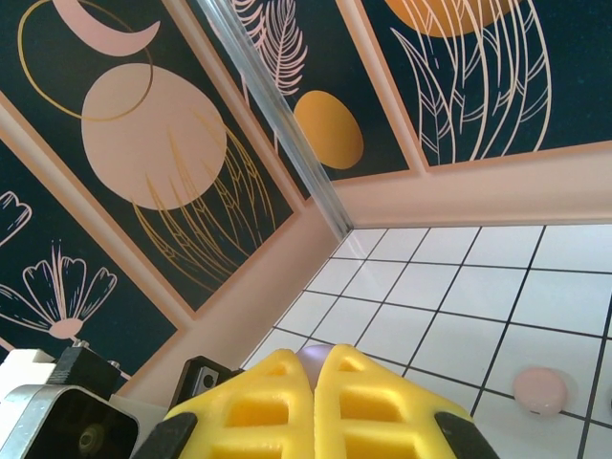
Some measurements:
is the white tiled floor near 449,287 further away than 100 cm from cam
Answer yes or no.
no
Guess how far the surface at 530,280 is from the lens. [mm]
518 mm
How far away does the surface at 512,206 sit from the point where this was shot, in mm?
642 mm
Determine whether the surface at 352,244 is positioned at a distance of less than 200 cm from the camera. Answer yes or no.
yes
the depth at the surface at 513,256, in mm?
569 mm
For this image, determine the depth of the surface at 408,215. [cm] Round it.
81 cm
